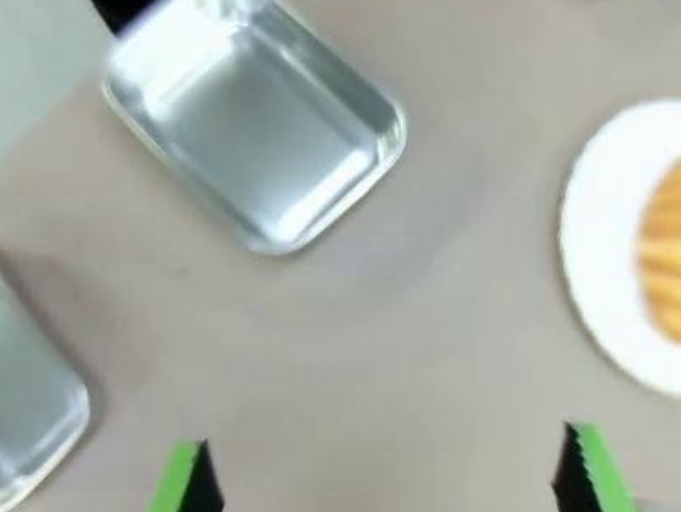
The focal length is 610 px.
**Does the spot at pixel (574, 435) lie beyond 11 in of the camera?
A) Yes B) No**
B

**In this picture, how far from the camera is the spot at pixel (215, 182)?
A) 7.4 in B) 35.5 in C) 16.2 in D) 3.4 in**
C

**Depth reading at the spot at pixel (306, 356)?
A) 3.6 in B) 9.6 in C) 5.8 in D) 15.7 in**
D

